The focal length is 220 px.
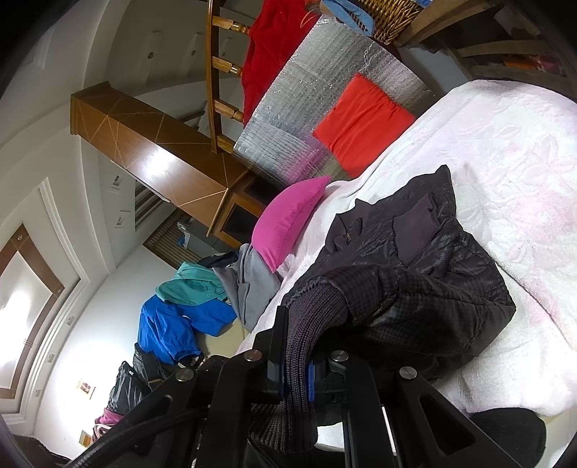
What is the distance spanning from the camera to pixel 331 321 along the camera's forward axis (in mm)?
98

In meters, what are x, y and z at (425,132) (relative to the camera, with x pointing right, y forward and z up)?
(0.384, 0.485, 0.347)

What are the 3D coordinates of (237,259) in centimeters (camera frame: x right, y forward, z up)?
(-32.4, 127.3, -3.9)

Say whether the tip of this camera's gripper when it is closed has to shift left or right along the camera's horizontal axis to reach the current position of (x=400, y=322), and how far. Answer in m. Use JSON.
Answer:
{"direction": "right", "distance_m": 0.061}

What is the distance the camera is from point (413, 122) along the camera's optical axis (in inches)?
25.64

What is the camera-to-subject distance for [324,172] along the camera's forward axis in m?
1.174

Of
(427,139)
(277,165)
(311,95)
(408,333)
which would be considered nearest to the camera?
(408,333)

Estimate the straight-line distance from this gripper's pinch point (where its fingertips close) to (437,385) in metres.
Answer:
0.177

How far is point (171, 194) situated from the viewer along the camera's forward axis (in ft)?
4.248

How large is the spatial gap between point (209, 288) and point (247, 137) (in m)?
0.845

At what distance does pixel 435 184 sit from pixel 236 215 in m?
1.158

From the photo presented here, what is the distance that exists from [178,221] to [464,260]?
521.7cm

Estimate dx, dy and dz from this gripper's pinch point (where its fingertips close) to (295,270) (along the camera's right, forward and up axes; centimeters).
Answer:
(1.1, 76.5, -3.5)

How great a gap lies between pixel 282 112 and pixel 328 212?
2.037 feet

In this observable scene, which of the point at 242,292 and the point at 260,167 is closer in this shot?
the point at 242,292

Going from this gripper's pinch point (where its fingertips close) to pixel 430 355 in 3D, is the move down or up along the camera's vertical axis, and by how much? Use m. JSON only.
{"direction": "down", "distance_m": 0.033}

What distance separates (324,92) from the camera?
33.08 inches

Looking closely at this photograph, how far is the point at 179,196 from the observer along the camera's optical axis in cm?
129.1

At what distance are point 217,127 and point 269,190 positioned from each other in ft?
1.780

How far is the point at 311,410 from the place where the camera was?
0.073 meters

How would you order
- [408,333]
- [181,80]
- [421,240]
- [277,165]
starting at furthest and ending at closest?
1. [181,80]
2. [277,165]
3. [421,240]
4. [408,333]

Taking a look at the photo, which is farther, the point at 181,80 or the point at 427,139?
the point at 181,80

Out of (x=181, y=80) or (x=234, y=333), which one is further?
(x=181, y=80)

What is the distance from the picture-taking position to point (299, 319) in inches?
3.80

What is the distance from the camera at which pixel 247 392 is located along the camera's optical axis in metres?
0.063

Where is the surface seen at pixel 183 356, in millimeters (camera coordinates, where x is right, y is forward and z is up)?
(-452, 761, -430)

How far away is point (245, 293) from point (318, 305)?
0.931 metres
